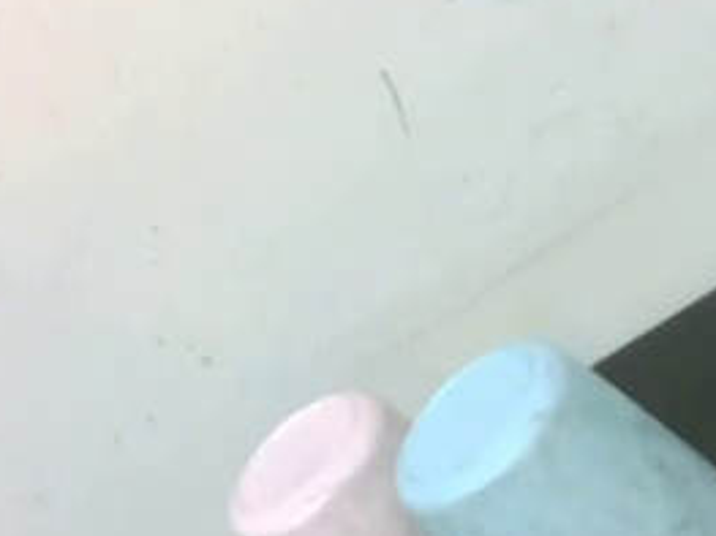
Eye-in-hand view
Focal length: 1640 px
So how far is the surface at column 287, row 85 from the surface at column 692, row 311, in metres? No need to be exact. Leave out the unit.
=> 0.15
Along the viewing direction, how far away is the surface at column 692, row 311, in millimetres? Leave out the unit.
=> 553
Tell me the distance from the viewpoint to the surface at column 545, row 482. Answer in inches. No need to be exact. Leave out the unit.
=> 14
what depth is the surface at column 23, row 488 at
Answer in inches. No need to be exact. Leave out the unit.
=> 25
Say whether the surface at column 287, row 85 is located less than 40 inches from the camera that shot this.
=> yes
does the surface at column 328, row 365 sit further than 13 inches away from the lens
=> yes
